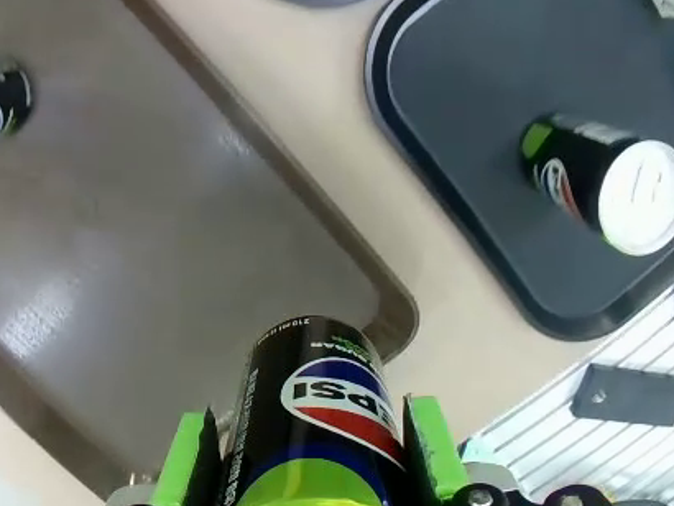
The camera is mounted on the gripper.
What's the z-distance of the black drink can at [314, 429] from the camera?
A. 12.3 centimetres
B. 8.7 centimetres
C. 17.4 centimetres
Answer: A
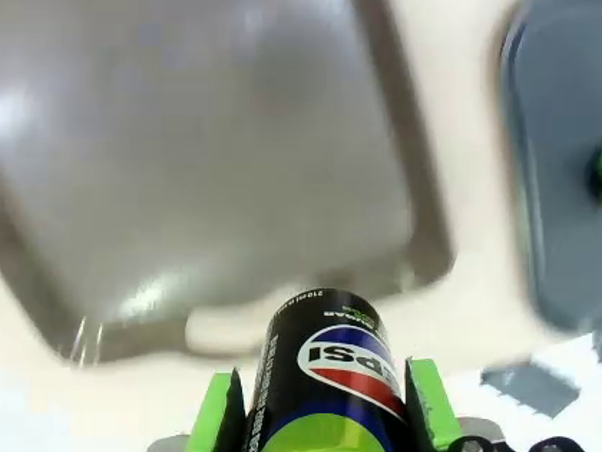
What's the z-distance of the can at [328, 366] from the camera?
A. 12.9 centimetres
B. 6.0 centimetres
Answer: A
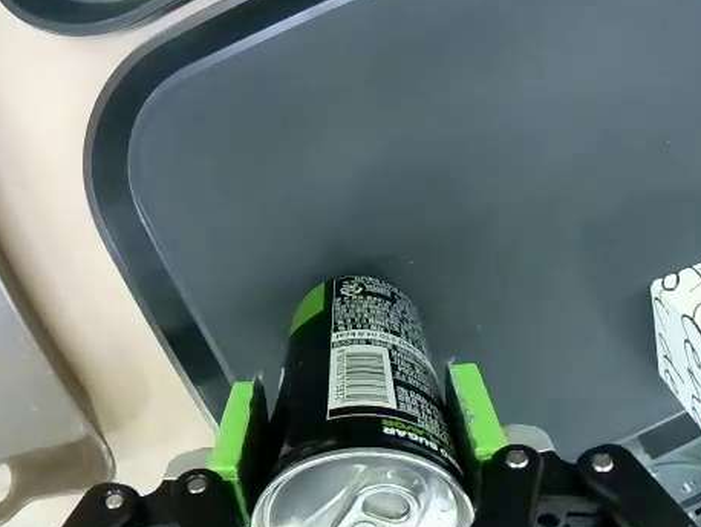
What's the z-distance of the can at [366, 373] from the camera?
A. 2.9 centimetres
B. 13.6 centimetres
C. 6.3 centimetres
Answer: B
